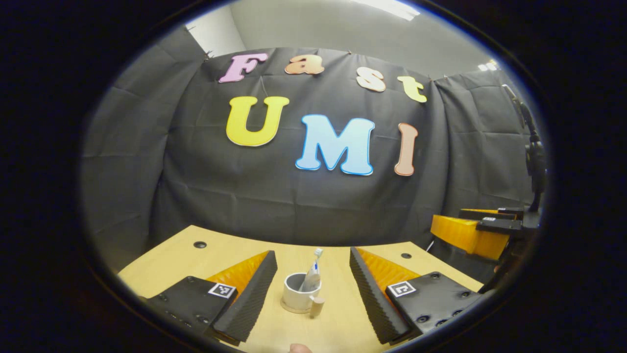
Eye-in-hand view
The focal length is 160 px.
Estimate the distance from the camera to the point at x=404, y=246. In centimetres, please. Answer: roughly 69.2 centimeters
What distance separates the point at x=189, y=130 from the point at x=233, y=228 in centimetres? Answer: roughly 73.4 centimeters
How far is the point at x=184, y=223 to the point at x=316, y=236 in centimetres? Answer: roughly 84.7 centimeters
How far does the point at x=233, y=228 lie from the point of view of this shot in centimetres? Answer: roughly 75.2 centimeters
